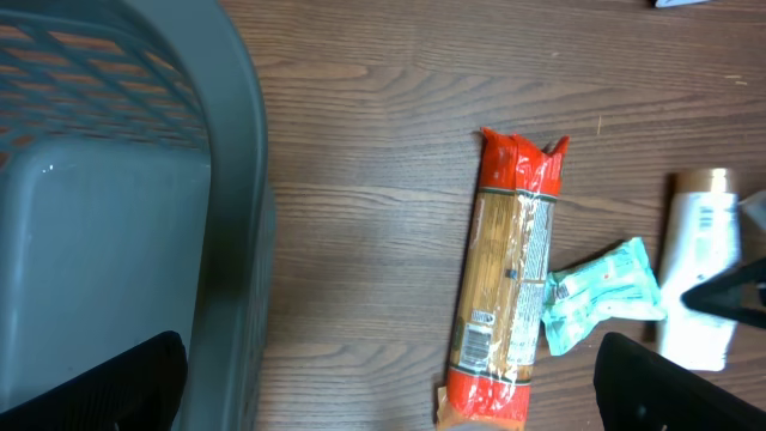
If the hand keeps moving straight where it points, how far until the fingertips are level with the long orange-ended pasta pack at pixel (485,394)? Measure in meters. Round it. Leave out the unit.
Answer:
0.19
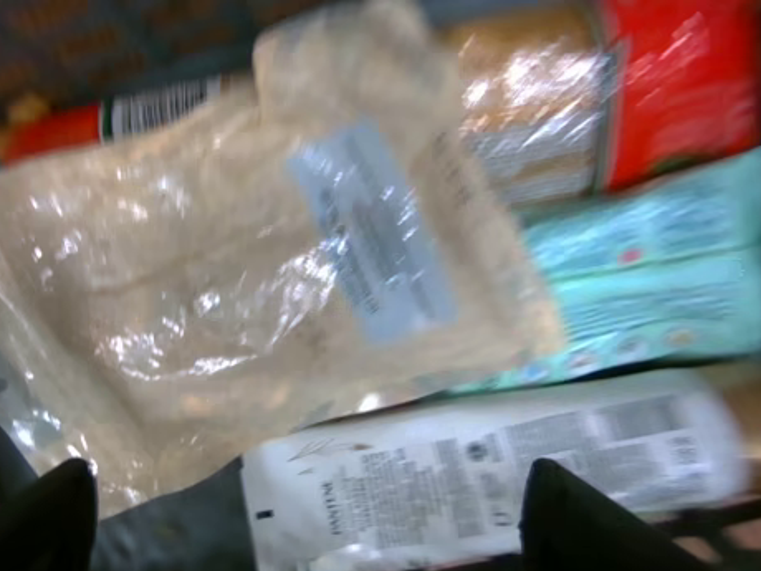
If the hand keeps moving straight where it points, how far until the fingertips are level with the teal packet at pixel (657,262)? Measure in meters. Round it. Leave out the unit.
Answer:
0.11
